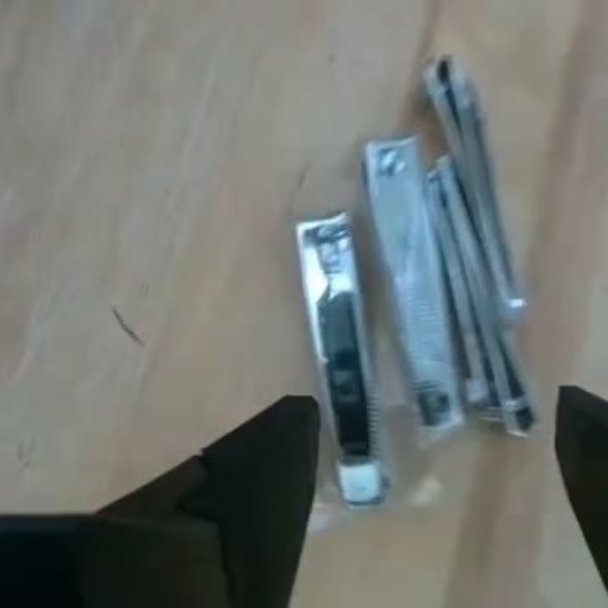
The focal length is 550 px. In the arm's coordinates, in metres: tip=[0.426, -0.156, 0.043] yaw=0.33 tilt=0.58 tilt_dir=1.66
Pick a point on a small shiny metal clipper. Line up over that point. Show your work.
Small shiny metal clipper: at (325, 244)
Going straight down, the gripper lands at: (397, 411)
Offset right in the picture ~ -0.022 m
Offset up in the picture ~ 0.044 m
Picture right, in the arm's axes = (cos(yaw), sin(yaw)) = (cos(0.33), sin(0.33)) = (0.946, 0.324)
Picture up, in the arm's axes = (-sin(yaw), cos(yaw)) = (-0.324, 0.946)
Move = offset right * picture right + offset up * picture up = -0.022 * (0.946, 0.324) + 0.044 * (-0.324, 0.946) = (-0.035, 0.034) m
Target = tip + move = (0.426, -0.156) + (-0.035, 0.034) = (0.391, -0.122) m
Distance to move = sqrt((-0.035)**2 + 0.034**2) = 0.049 m
Lined up already (within 0.02 m)? 0.049 >= 0.02, so no
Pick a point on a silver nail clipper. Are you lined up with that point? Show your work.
Silver nail clipper: at (450, 86)
Going straight down, the gripper lands at: (397, 411)
Offset right in the picture ~ 0.014 m
Offset up in the picture ~ 0.093 m
Picture right, in the arm's axes = (cos(yaw), sin(yaw)) = (cos(0.33), sin(0.33)) = (0.946, 0.324)
Picture up, in the arm's axes = (-sin(yaw), cos(yaw)) = (-0.324, 0.946)
Move = offset right * picture right + offset up * picture up = 0.014 * (0.946, 0.324) + 0.093 * (-0.324, 0.946) = (-0.017, 0.093) m
Target = tip + move = (0.426, -0.156) + (-0.017, 0.093) = (0.409, -0.063) m
Distance to move = sqrt((-0.017)**2 + 0.093**2) = 0.095 m
Lined up (within 0.02 m)? 0.095 >= 0.02, so no
